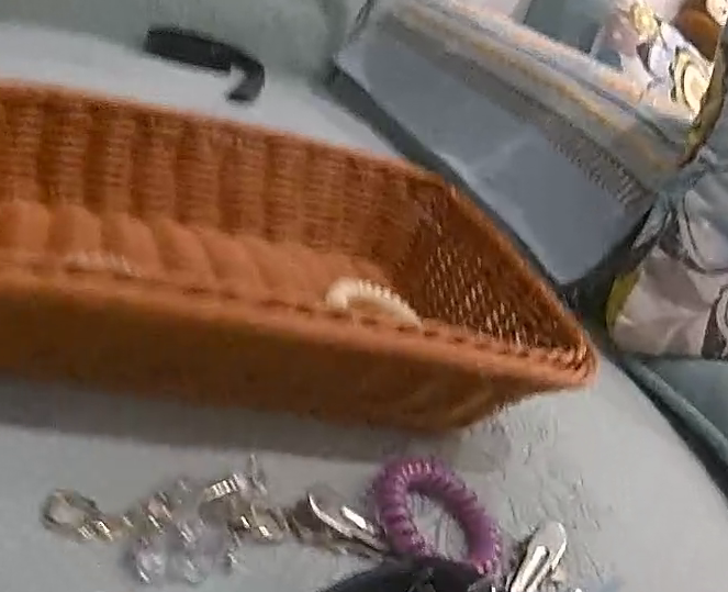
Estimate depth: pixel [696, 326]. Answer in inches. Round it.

19 in

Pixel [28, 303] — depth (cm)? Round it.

17 cm

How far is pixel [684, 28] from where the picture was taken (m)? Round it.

1.53 m

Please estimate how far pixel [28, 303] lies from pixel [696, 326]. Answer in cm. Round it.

47 cm

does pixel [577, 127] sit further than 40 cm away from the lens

yes

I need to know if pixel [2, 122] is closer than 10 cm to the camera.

no

